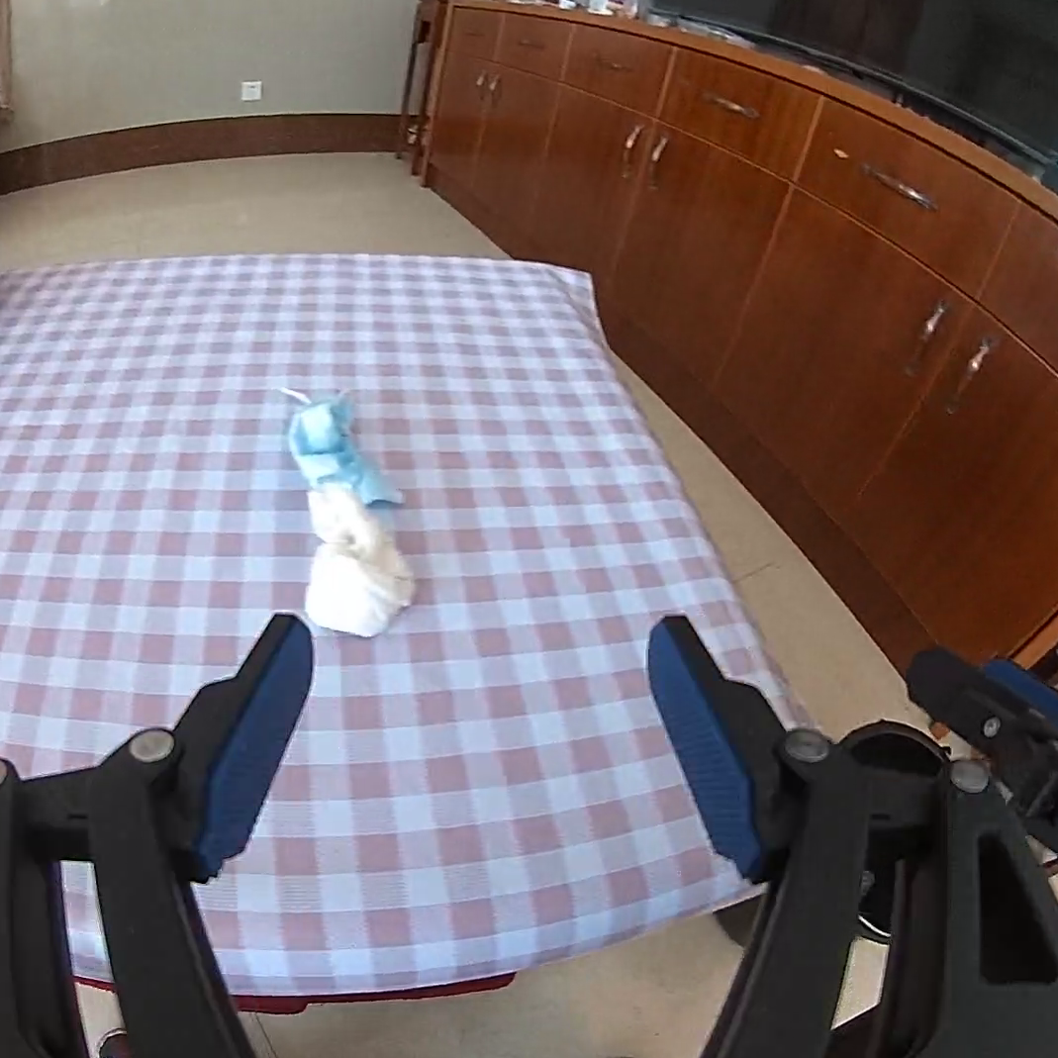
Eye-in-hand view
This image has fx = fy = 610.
Is the white tissue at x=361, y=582 closest to the right or left edge of the photo?
Answer:
left
Would the centre of the photo get closer to the white tissue if the white tissue were nudged slightly rightward?
Answer:
yes
